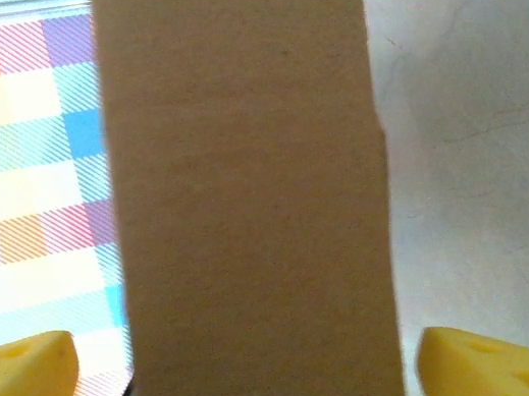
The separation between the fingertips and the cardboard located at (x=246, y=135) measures 50 millimetres.
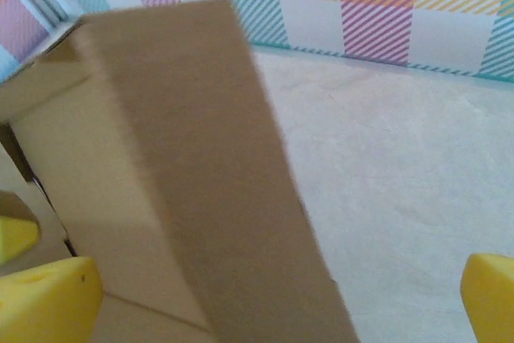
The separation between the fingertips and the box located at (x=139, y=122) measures 50 millimetres.
